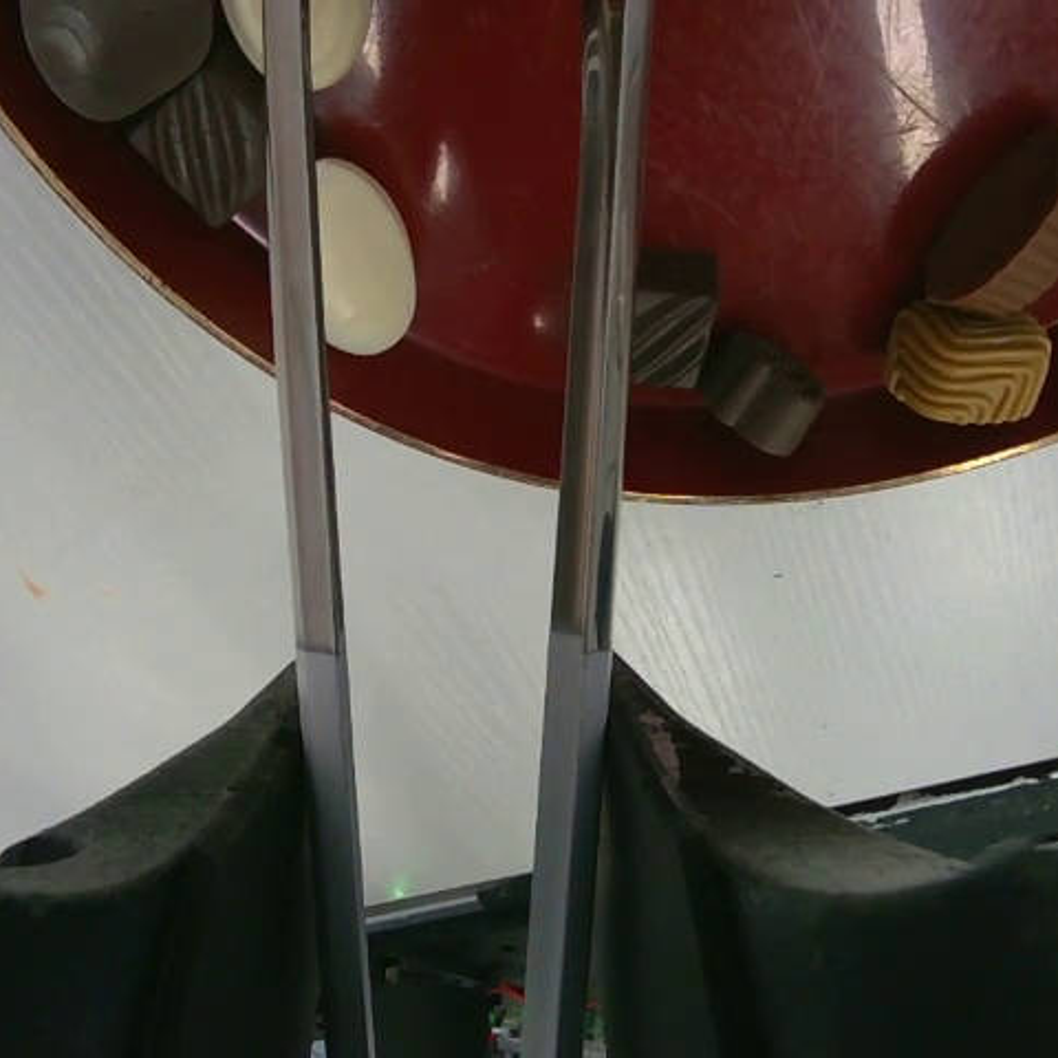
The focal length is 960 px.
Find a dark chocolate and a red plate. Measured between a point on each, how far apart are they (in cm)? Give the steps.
Dark chocolate: pixel (673, 296), depth ≈ 19.3 cm
Red plate: pixel (843, 109), depth ≈ 18.3 cm
Gap across the image ≈ 4.6 cm
Depth gap = 19.3 − 18.3 = 1.0 cm
Distance = √(gap across the image² + depth gap²) = √(4.6² + 1.0²) = 4.7 cm
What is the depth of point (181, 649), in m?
0.296
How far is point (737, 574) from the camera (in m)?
0.268
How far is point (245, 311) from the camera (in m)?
0.192
